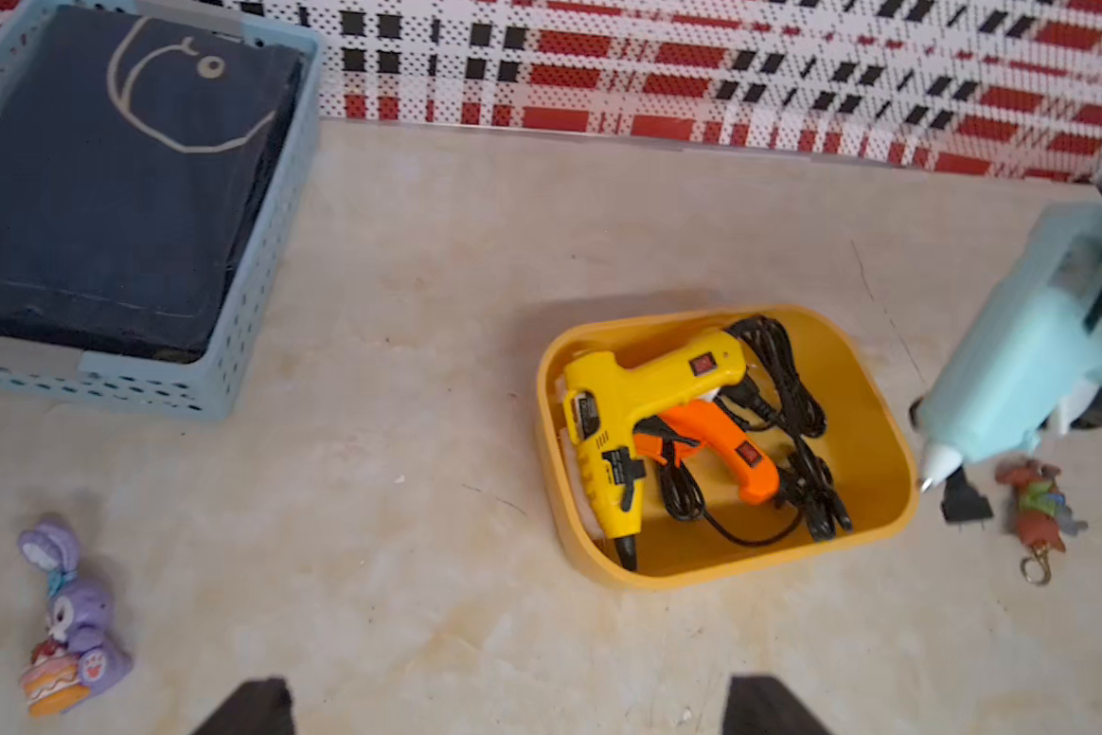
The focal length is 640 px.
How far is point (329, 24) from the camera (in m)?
0.53
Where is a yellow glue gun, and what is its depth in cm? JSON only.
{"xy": [613, 398], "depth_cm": 38.8}
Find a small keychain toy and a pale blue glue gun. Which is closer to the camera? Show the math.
Small keychain toy: at (76, 662), depth ≈ 31.1 cm
Pale blue glue gun: at (1055, 343), depth ≈ 21.1 cm
Depths: 21.1 < 31.1
Closer to the camera: pale blue glue gun
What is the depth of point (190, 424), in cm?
41.2
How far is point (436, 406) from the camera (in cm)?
44.9
